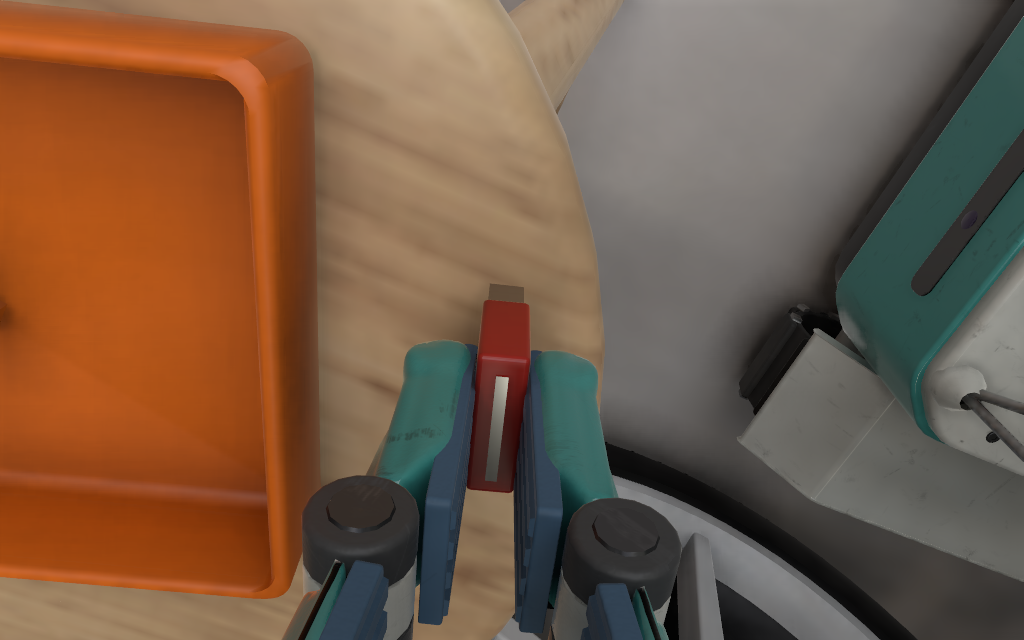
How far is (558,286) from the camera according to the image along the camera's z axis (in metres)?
0.158

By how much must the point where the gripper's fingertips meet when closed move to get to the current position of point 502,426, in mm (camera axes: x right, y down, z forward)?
(1, -4, -1)

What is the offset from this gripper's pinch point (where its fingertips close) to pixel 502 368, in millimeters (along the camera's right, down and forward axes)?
(1, -14, -6)

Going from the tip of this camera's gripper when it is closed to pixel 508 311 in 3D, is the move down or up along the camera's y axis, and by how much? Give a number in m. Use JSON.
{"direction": "up", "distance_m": 0.024}

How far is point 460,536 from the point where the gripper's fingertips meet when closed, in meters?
0.065

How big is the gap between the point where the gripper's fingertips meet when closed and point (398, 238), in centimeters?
4.8

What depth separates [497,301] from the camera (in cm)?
14.6

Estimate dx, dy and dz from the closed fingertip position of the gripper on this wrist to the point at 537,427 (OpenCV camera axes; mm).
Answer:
(7, -5, -14)

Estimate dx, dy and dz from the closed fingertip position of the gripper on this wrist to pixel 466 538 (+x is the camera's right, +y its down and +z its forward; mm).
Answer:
(-8, 32, 57)

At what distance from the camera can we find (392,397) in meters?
0.174

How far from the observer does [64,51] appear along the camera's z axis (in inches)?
4.35

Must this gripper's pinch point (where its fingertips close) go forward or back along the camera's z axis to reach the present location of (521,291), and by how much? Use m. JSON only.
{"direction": "forward", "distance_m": 0.022}

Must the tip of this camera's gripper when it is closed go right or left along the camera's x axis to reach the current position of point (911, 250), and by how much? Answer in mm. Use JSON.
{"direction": "right", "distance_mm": 258}

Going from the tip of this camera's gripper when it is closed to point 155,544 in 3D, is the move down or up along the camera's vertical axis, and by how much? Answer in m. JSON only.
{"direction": "down", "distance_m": 0.026}

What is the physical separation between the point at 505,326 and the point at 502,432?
0.061 feet

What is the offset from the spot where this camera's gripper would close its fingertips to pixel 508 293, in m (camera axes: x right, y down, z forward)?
(0.002, -0.027, 0.021)

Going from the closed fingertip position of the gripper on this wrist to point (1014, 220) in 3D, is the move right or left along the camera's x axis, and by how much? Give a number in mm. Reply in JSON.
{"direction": "right", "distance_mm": 276}

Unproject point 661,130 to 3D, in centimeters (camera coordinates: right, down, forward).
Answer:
(11.5, -14.5, 59.1)

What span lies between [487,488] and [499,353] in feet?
0.091
